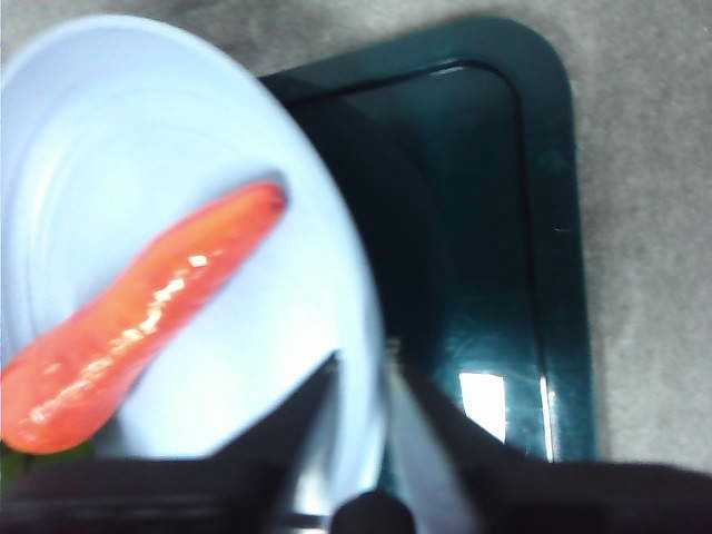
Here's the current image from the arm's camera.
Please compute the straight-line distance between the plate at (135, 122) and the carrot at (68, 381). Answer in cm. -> approximately 9.5 centimeters
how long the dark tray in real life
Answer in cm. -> approximately 12.8 centimeters
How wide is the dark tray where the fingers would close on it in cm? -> approximately 6.6 centimeters
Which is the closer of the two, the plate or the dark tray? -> the dark tray
